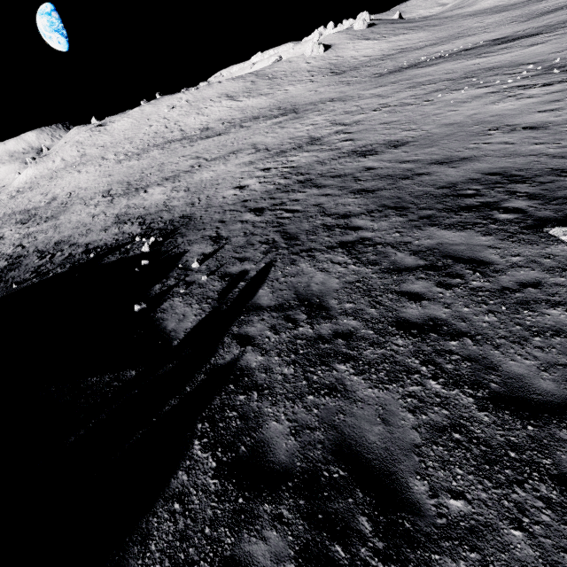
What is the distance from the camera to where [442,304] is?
6.25 meters

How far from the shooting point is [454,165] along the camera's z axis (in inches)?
488

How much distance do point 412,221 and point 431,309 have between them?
14.1 feet

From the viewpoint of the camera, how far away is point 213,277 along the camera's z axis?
376 inches

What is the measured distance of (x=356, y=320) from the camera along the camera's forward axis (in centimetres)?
645

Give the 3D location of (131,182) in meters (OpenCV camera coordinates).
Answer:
(-17.28, -11.54, 32.25)

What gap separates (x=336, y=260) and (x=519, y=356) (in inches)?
195

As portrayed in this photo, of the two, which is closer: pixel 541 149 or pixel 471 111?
pixel 541 149

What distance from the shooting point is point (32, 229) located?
29.7 metres

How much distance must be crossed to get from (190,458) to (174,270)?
7516mm

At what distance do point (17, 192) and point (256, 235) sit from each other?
65.1 meters

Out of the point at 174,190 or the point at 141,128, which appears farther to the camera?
the point at 141,128

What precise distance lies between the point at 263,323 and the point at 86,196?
3764 cm

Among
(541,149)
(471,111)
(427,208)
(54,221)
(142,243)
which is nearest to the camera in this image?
(427,208)

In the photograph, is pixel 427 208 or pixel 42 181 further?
pixel 42 181

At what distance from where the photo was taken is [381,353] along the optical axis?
5512mm

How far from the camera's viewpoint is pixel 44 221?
31.2 meters

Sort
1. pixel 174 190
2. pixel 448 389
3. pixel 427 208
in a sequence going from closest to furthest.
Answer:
pixel 448 389 → pixel 427 208 → pixel 174 190

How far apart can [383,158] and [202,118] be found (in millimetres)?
42754

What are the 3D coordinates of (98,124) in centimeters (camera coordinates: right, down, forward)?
(-4300, -3702, 6600)

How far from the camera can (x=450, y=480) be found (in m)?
3.62

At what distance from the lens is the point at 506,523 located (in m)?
3.19

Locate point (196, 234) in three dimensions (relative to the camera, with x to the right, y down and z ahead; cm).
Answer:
(-423, -238, 1374)
